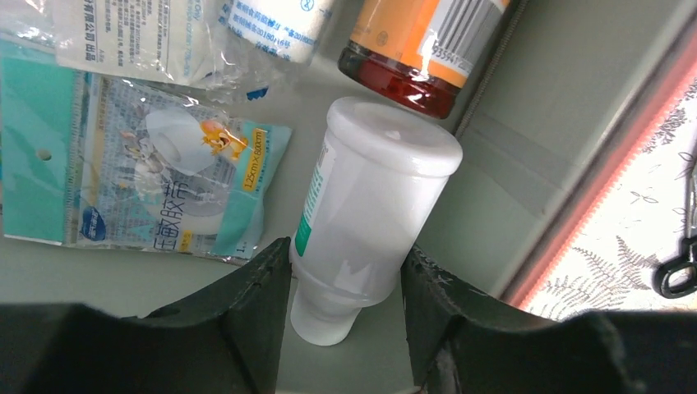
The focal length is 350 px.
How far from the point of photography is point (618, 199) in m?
0.20

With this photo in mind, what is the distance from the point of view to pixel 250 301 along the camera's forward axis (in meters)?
0.08

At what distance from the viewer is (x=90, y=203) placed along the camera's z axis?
5.35 inches

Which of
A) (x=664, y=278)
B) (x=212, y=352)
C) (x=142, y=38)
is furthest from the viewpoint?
(x=664, y=278)

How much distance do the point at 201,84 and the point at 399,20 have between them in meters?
0.07

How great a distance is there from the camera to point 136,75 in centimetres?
12.1

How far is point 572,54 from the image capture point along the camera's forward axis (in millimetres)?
111

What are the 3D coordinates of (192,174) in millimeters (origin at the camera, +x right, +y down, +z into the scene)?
(-64, -11, 143)

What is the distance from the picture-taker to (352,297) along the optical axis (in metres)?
0.12

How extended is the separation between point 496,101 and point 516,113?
0.66 inches

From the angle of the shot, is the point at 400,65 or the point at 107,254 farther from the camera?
the point at 107,254

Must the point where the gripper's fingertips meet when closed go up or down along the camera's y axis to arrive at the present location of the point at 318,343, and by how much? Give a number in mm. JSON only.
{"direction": "down", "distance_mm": 38}

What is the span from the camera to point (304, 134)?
0.517 ft

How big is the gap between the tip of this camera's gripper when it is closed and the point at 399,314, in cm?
4.3

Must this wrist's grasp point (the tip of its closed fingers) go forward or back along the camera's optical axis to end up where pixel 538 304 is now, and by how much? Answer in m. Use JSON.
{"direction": "forward", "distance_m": 0.083}

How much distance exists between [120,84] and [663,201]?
10.95 inches

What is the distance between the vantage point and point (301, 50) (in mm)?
123

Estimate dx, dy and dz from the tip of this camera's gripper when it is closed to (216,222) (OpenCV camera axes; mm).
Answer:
(-56, -9, 5)

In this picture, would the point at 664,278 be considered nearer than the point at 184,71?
No

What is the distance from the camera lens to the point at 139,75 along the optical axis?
121 millimetres

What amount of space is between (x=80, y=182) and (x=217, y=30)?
7.7cm

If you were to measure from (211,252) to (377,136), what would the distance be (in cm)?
10.6

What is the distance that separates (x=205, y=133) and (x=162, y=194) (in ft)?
0.10

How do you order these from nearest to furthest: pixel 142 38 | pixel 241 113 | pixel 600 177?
pixel 600 177 → pixel 142 38 → pixel 241 113

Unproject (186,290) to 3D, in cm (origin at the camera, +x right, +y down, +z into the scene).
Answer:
(-7.0, 3.9, 15.1)

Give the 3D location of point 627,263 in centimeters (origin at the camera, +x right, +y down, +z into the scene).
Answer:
(17.7, 4.0, 22.3)

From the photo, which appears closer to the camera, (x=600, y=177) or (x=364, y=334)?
(x=600, y=177)
